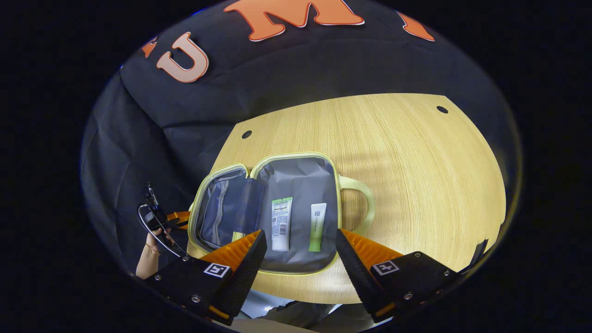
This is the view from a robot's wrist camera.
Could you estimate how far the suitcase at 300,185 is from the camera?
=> About 393 mm.
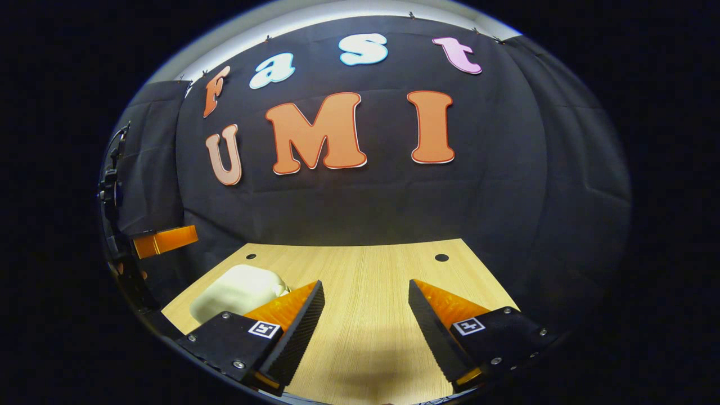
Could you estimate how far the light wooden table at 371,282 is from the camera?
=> About 542 mm.
